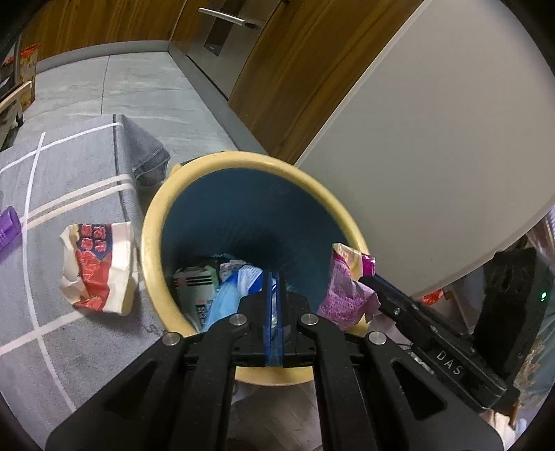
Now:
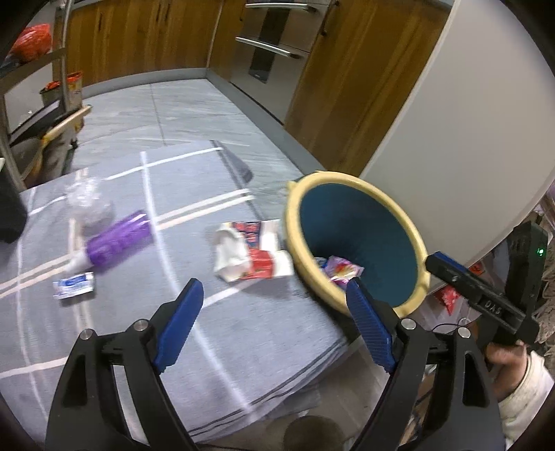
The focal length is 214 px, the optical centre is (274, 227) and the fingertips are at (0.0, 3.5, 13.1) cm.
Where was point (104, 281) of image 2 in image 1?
out of view
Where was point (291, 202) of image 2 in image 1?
[159, 195]
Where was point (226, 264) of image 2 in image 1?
[60, 283]
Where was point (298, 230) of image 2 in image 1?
[153, 238]
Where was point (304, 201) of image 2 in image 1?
[184, 193]
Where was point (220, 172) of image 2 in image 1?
[104, 154]
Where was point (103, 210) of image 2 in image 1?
out of view
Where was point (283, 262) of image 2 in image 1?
[116, 291]
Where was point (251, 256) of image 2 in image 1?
[84, 276]
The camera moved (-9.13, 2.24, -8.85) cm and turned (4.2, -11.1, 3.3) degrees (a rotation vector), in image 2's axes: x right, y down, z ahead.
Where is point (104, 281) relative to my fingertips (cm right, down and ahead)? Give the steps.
Match in image 1: out of view, so can't triangulate
Depth ≈ 17.7 cm
Right of the camera ≈ -19.0 cm
Down from the camera ≈ 6.0 cm
From the fingertips = (right, down, depth) - fingertips = (-19.0, 6.0, 17.7) - (0.0, 3.5, 13.1) = (-19.0, 2.5, 4.6) cm
Between the fingers? no
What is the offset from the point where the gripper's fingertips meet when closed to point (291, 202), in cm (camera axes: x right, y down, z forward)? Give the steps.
Match in image 1: (159, 195)
Lens distortion: too large to triangulate
Depth ≈ 27.5 cm
Right of the camera = (x - centre x) × depth / focal length = (291 - 274) × 27.5 / 214 = 2.2 cm
Down from the camera = (y - centre y) × depth / focal length = (202 - 227) × 27.5 / 214 = -3.2 cm
From the fingertips = (right, down, depth) - fingertips = (2.2, -3.2, 27.5) - (0.0, 3.5, 13.1) = (2.2, -6.7, 14.4) cm
Between the fingers? no
